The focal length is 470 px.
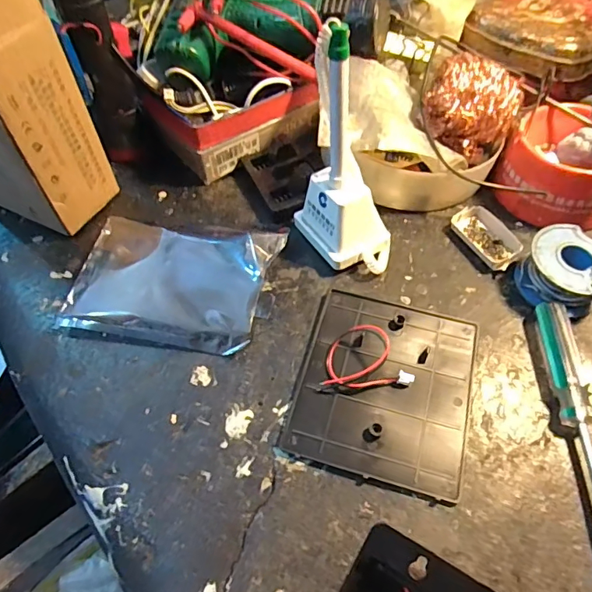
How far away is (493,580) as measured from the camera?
217 mm

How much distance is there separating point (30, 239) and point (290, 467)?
0.838 feet

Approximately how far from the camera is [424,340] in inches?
11.12

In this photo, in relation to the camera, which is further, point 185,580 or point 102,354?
point 102,354

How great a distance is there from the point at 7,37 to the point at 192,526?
0.273 m

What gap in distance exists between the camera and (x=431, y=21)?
1.229ft

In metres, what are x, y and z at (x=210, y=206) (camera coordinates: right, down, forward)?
(-0.065, -0.068, 0.359)

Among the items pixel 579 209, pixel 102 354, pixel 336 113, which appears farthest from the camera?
pixel 579 209

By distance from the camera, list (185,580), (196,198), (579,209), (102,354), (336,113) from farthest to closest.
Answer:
(196,198) → (579,209) → (102,354) → (336,113) → (185,580)

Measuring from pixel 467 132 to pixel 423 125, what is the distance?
3.2 cm

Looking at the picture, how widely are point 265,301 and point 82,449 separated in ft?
0.443

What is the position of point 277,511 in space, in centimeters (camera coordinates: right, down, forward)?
(-0.9, 10.7, 23.5)

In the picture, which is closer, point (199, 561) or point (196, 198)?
point (199, 561)

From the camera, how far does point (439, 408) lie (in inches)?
10.20

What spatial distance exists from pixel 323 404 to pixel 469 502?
0.285 feet

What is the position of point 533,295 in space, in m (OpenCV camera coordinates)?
(0.151, 0.000, 0.300)

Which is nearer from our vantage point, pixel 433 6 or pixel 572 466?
pixel 572 466

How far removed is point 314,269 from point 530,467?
0.557ft

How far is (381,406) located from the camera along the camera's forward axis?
10.28 inches

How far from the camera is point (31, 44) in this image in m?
0.263

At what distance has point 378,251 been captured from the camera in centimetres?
31.4

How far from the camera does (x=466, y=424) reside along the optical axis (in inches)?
9.99

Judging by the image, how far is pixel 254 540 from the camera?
9.00 inches
